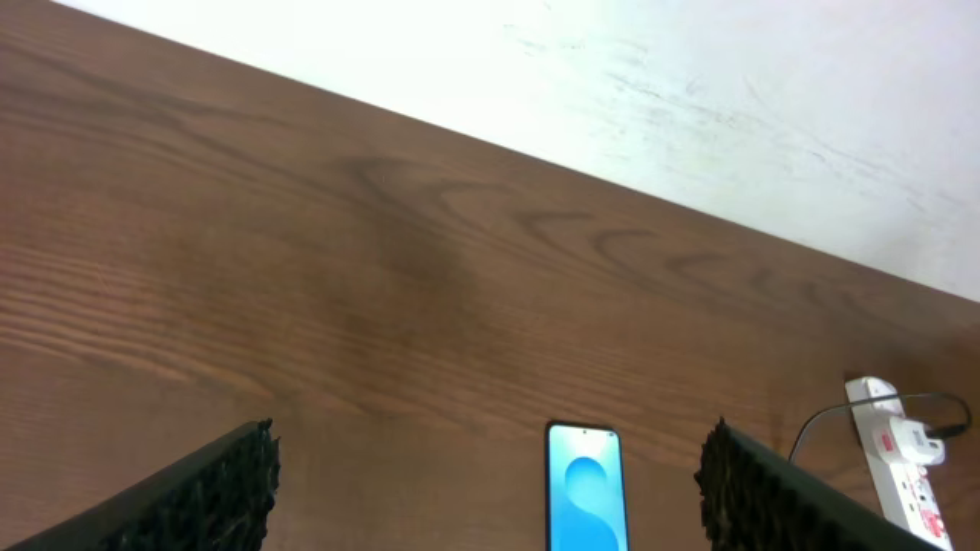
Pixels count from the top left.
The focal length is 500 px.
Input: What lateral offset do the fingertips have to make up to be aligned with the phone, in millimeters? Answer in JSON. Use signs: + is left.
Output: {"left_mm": -82}
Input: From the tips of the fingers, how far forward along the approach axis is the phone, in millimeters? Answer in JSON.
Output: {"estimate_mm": 267}
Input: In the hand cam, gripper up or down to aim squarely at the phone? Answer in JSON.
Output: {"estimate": "down"}
